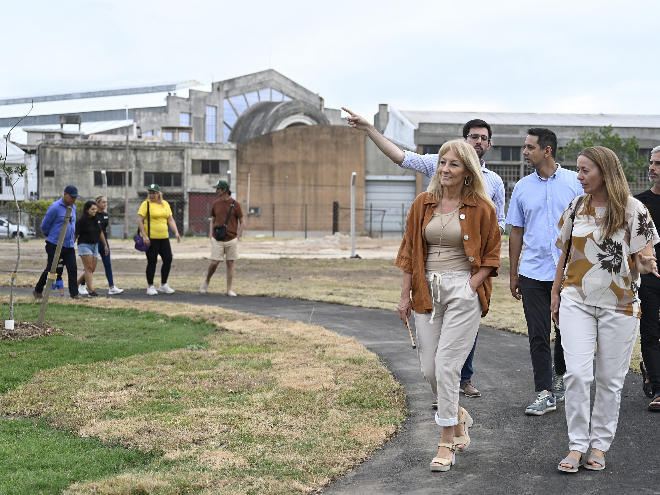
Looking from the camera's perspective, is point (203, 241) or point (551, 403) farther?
point (203, 241)

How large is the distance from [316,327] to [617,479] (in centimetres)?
551

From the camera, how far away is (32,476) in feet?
12.7

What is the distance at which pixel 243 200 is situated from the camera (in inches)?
2004

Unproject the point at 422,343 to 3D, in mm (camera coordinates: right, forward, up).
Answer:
(541, 4259, -562)

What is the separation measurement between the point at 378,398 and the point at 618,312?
2.13 meters

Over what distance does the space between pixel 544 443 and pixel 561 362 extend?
124 cm

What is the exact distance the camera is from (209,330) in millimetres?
8830

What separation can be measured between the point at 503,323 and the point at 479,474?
5.72 metres

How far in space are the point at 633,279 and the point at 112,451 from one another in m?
3.16

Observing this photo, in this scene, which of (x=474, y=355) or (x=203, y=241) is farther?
(x=203, y=241)

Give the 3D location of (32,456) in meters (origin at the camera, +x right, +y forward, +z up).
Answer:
(-1.69, 4.21, -1.19)

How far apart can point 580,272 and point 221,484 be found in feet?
7.49

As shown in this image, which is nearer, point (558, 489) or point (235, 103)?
point (558, 489)

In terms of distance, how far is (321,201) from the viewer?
1999 inches

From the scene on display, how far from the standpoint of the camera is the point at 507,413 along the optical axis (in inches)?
208

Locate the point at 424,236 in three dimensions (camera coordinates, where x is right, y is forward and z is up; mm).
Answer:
(549, 4239, 63)

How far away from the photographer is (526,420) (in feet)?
16.6

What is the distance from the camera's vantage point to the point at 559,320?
4.19 metres

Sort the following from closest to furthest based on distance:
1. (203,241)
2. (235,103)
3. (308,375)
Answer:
(308,375)
(203,241)
(235,103)

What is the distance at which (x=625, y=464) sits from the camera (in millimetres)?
4119

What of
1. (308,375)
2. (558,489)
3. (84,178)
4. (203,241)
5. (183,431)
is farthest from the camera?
(84,178)

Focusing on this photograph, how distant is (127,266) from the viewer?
1991 cm
